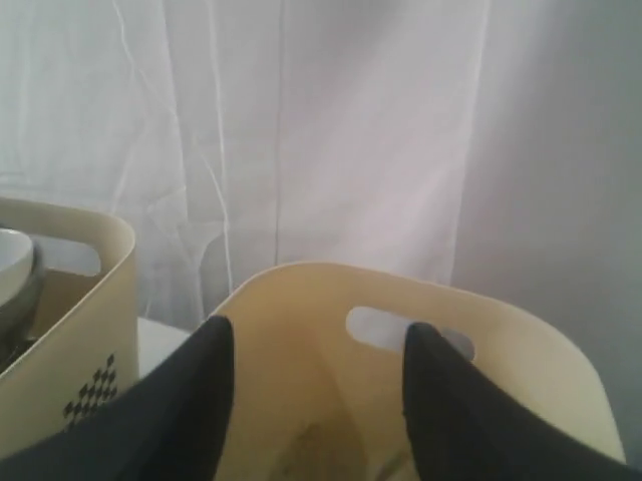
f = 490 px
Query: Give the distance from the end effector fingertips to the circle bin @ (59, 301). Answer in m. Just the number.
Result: 0.276
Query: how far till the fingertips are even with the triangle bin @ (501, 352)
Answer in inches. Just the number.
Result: 5.1
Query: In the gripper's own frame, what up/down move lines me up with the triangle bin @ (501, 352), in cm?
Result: 9.2 down
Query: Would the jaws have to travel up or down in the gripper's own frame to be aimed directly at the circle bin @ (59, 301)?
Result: down
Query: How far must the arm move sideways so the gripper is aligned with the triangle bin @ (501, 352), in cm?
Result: 10.2 to the right
